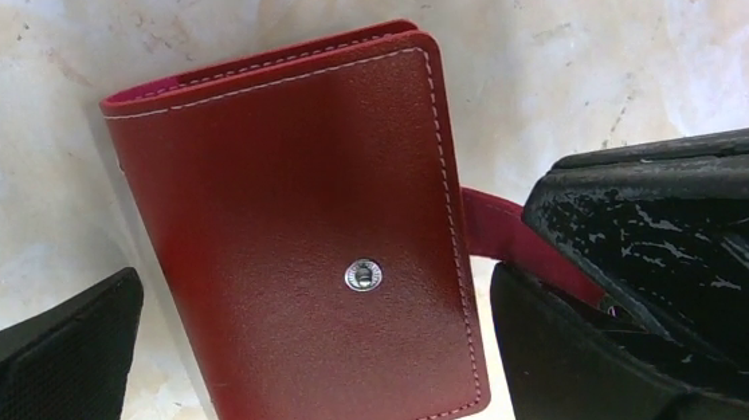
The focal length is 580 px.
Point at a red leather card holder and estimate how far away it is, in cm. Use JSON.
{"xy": [283, 145], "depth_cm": 12.4}
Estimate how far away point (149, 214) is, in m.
0.132
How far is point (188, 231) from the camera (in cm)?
13.1
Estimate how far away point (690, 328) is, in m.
0.098
